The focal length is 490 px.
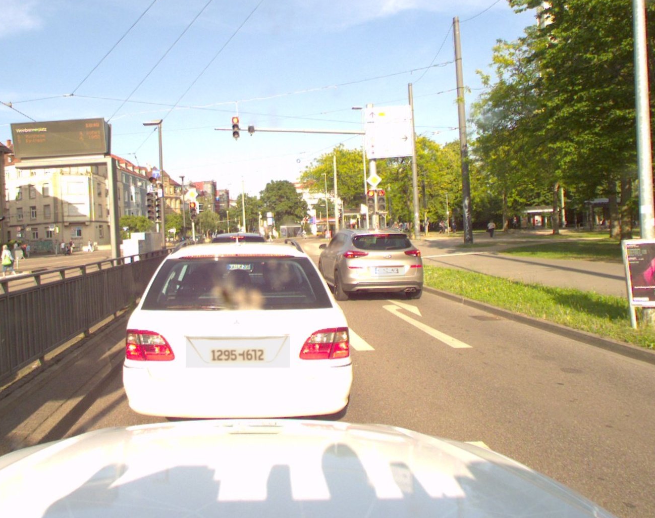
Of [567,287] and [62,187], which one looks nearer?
[567,287]

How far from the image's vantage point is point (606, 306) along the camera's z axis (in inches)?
350

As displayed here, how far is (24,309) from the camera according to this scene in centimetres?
431

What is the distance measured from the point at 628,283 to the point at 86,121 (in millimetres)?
8569

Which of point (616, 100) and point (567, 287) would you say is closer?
point (567, 287)

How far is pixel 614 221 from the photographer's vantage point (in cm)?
3253

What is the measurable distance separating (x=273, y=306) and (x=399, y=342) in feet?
13.4

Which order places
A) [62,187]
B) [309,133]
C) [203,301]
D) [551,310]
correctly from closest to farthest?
[203,301] → [551,310] → [309,133] → [62,187]

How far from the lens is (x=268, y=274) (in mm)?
3662

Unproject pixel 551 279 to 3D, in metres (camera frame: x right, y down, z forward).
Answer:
(5.08, 0.45, 12.77)

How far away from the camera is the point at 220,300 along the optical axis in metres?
3.35

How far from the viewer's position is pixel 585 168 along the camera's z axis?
17808 millimetres

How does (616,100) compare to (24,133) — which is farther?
(616,100)

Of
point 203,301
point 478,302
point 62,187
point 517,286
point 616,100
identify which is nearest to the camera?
point 203,301

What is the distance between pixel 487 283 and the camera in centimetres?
1244

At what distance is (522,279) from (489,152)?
13.1 meters

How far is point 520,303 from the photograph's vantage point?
32.8 feet

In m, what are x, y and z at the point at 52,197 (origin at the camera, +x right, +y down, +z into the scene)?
(-42.05, -9.19, 67.80)

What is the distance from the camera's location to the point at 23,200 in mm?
69755

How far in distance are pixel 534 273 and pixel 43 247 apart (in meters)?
73.8

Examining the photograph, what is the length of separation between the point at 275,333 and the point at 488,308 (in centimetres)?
733

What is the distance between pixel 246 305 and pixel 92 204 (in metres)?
77.0

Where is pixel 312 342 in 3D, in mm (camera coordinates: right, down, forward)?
(-146, 591, 3608)
